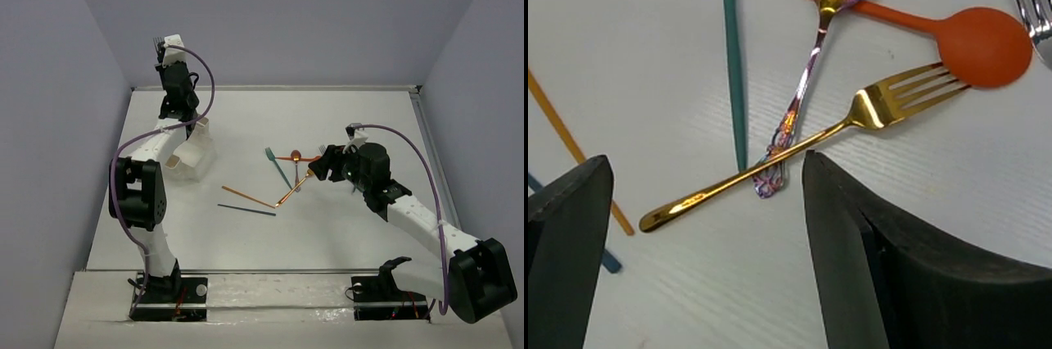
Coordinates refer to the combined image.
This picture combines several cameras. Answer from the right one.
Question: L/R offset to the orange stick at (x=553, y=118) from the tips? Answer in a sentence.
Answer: The side offset from the fingertips to the orange stick at (x=553, y=118) works out to 122 mm left.

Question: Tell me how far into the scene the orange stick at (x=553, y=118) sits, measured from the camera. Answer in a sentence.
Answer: The orange stick at (x=553, y=118) appears at a camera distance of 383 mm.

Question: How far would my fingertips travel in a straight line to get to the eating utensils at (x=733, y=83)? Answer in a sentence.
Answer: The eating utensils at (x=733, y=83) lie roughly 174 mm from the fingertips.

